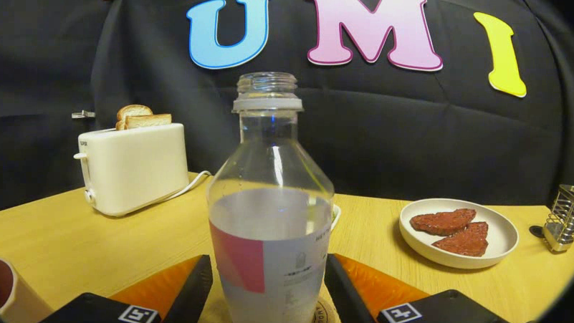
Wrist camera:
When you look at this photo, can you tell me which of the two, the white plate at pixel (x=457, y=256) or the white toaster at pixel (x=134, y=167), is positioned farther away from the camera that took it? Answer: white toaster
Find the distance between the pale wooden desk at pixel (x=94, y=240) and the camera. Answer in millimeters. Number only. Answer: 249
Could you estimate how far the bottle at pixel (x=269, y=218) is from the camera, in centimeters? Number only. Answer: 9.2
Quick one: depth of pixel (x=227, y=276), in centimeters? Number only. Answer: 10.3
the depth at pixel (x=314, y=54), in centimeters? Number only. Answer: 51.4
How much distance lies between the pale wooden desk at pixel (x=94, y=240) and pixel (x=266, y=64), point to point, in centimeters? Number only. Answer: 58.2
